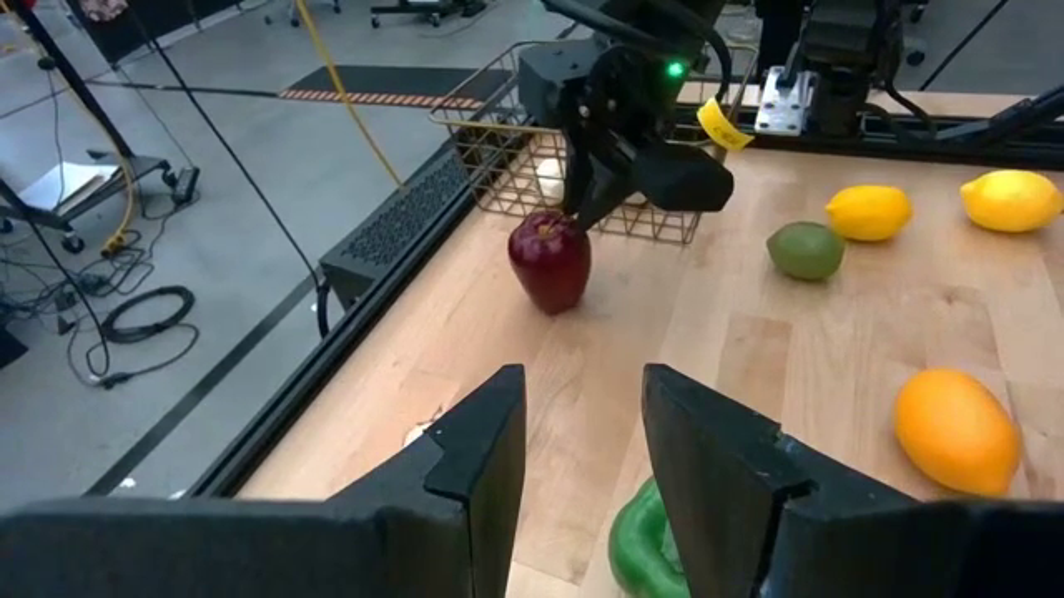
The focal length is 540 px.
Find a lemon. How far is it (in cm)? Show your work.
Location: (870, 208)
Edges: (869, 186), (869, 240)
Size in pixels = 240 - 186 = 54 px
True size ~ 4.7 cm
Depth = focal length * true size / size in pixels = 540 * 4.7 / 54 = 47.0 cm
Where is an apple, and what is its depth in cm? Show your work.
Location: (549, 248)
Edges: (531, 214), (576, 304)
Size in pixels = sqrt((576 - 531)**2 + (304 - 214)**2) = 101 px
True size ~ 8.8 cm
Depth = focal length * true size / size in pixels = 540 * 8.8 / 101 = 47.0 cm
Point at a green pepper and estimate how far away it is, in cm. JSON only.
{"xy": [644, 558], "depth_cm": 25.3}
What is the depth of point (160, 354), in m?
1.78
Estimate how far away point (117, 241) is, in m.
2.31
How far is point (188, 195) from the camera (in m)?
2.53
